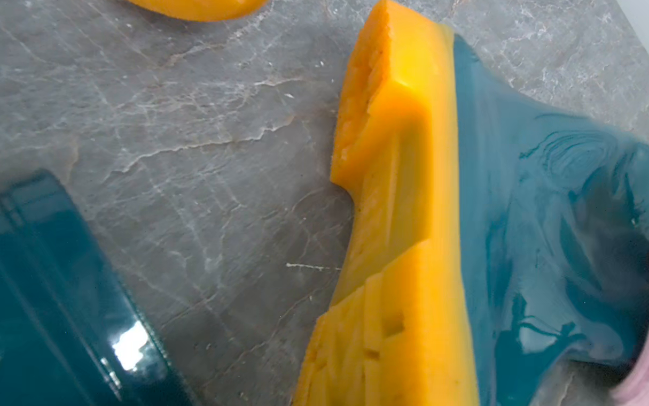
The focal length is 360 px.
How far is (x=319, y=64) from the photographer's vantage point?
19.0 centimetres

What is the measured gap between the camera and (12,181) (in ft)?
0.442

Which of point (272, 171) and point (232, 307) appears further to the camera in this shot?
point (272, 171)

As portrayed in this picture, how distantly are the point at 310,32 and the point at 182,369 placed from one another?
0.511 ft

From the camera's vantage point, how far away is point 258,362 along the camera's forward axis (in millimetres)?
134

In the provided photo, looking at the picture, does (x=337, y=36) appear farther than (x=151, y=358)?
Yes

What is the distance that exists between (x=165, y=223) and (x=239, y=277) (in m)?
0.031

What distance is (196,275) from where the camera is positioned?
13.9 cm

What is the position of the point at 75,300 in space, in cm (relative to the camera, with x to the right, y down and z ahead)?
(-6.1, 2.4, 10.4)

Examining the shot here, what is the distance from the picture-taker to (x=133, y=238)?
5.43 inches

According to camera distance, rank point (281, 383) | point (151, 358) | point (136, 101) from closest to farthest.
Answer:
point (151, 358) → point (281, 383) → point (136, 101)

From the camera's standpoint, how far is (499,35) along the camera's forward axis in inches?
10.03

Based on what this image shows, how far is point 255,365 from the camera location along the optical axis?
0.134 meters

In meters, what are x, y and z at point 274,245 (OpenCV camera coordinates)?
(-0.019, 0.016, 0.151)

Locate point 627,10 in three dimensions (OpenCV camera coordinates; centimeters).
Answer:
(38.2, -23.0, 39.9)

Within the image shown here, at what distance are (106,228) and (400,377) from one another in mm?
113

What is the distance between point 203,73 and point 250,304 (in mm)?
94

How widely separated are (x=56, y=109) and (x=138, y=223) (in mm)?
46

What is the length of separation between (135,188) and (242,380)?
74 millimetres

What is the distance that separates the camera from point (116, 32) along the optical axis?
163 mm

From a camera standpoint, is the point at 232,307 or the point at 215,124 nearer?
the point at 232,307

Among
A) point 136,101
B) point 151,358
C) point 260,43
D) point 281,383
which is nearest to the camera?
point 151,358

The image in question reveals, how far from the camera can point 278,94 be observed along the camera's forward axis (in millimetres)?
176
